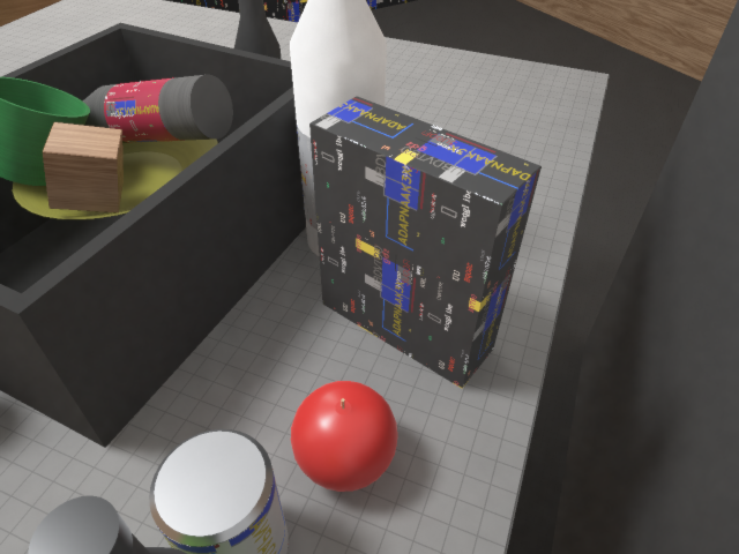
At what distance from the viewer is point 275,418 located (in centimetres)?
49.3

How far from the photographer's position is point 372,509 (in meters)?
0.44

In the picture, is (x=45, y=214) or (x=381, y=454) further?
(x=45, y=214)

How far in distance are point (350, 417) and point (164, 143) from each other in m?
0.40

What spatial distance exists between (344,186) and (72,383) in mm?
257

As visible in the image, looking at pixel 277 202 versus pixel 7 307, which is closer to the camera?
pixel 7 307

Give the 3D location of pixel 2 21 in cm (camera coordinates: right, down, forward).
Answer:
(-133.9, -93.4, 203.4)

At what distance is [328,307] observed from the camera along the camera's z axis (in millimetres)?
587

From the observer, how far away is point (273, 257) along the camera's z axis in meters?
0.63

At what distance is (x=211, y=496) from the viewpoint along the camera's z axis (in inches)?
13.01

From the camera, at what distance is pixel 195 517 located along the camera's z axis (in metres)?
0.32

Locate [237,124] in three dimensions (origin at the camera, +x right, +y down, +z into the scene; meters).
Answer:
(-0.167, -0.194, 0.705)

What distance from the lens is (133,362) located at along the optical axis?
1.539ft

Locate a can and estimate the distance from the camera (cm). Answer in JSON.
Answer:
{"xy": [218, 496], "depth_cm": 33.0}

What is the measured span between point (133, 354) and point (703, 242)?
652 mm

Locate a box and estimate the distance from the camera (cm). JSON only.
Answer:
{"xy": [417, 232], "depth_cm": 43.5}

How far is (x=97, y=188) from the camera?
491mm

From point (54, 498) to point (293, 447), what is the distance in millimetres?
198

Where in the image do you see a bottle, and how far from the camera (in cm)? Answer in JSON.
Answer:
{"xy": [163, 109], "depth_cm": 52.9}

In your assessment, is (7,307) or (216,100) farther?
(216,100)

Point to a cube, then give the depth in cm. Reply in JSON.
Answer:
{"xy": [83, 167], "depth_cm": 47.6}
